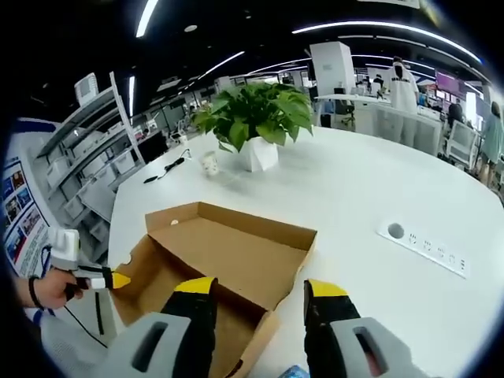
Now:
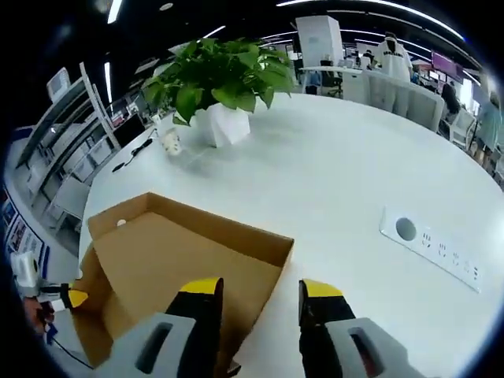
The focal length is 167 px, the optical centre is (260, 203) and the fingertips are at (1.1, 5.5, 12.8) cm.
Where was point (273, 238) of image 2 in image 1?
[300, 230]
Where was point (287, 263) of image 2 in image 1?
[313, 246]
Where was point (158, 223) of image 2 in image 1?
[207, 225]
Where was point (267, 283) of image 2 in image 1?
[294, 265]
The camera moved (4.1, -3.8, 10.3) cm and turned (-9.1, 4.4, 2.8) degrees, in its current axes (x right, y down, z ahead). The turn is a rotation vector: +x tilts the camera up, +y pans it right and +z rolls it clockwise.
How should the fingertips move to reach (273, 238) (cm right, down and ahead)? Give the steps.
Match in image 1: (300, 230)
Lens distortion: small
With the camera's turn undone = (300, 230) rotated by (9.1, -4.4, -2.8) degrees = (287, 201)
Disparity in y = 201 - 238 = -37 px
Pixels from centre = 201 - 203 = -2 px
Depth = (focal length × move down - pixels from centre × move ahead) / disparity = (167 × (-3.8) - (-2) × 10.3) / (-37) = (-634.6 - (-20.6)) / (-37) = -614 / (-37) = 16.6 cm
Right of the camera ≈ 1.4 cm
Down from the camera ≈ 3.6 cm
From the fingertips = (right, down, depth) - fingertips = (1.4, 3.6, 16.6) - (1.1, 5.5, 12.8) = (0.3, -1.9, 3.8) cm
Is that point where the fingertips would close? no
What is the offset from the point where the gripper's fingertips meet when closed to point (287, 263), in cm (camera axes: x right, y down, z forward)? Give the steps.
Match in image 1: (313, 246)
Lens distortion: small
With the camera's turn undone = (313, 246) rotated by (9.1, -4.4, -2.8) degrees = (299, 216)
Disparity in y = 216 - 263 = -47 px
Pixels from centre = 216 - 203 = 13 px
Depth = (focal length × move down - pixels from centre × move ahead) / disparity = (167 × (-3.8) - 13 × 10.3) / (-47) = (-634.6 - 133.9) / (-47) = -768.5 / (-47) = 16.4 cm
Right of the camera ≈ 2.8 cm
Down from the camera ≈ 6.3 cm
From the fingertips = (right, down, depth) - fingertips = (2.8, 6.3, 16.4) - (1.1, 5.5, 12.8) = (1.7, 0.8, 3.6) cm
Is that point where the fingertips would close? no
